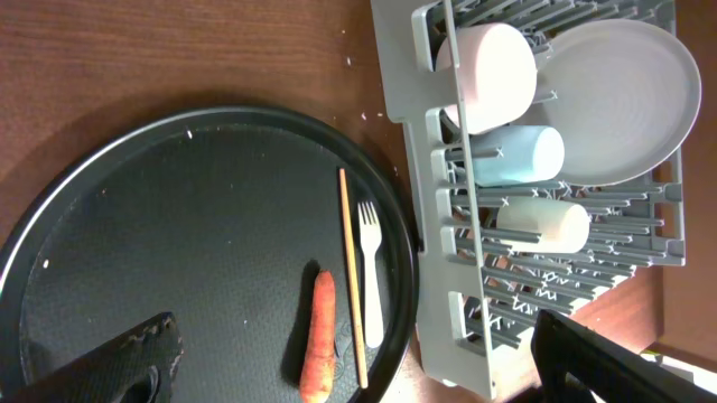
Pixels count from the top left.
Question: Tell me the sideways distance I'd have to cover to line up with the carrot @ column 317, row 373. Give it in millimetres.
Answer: 39 millimetres to the left to line up with the carrot @ column 317, row 373.

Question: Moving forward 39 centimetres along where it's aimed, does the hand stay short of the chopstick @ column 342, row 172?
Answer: No

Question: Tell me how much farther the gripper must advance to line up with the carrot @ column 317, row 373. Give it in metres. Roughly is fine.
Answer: Roughly 0.17 metres.

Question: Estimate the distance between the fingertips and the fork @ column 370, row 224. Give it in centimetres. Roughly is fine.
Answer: Distance is 30 centimetres.

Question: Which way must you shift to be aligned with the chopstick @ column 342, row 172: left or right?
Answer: That's left.

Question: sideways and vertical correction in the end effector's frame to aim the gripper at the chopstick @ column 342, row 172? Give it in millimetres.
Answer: The alignment correction needed for the chopstick @ column 342, row 172 in the end effector's frame is 18 millimetres to the left and 67 millimetres down.

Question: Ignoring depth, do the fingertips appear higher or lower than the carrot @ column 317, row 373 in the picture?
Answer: In the picture, the fingertips appear higher than the carrot @ column 317, row 373.

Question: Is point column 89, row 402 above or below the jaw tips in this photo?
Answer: Point column 89, row 402 appears below the jaw tips in the photo.

